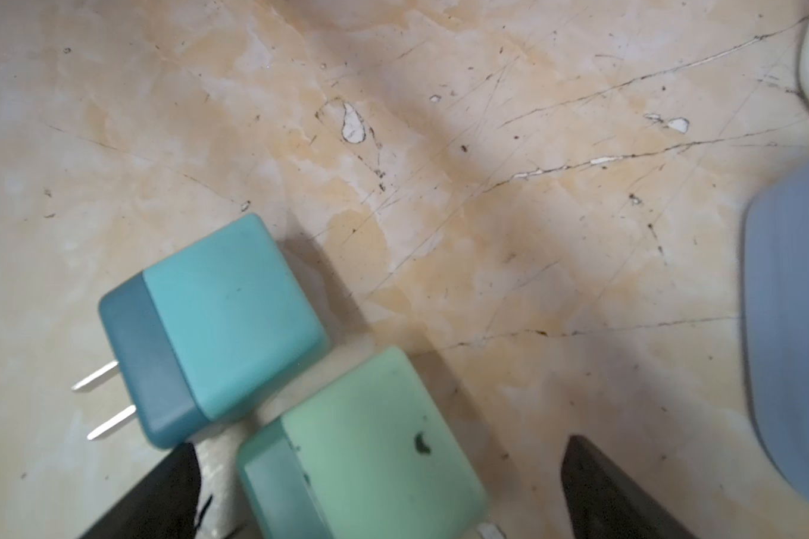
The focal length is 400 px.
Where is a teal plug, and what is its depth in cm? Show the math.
Pixel: (224, 317)
Endpoints: (145, 269), (225, 419)
Apparent size = √((225 − 145)² + (419 − 269)²) = 170 px
True size ≈ 4.1 cm
Depth = focal length × true size ÷ apparent size = 400 × 4.1 ÷ 170 = 9.6 cm
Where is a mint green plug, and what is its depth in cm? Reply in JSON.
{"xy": [366, 485], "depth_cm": 8.6}
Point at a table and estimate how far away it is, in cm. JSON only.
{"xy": [415, 76], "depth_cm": 15.6}
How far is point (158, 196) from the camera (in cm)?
14.0
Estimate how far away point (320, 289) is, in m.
0.128
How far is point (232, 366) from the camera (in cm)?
9.4
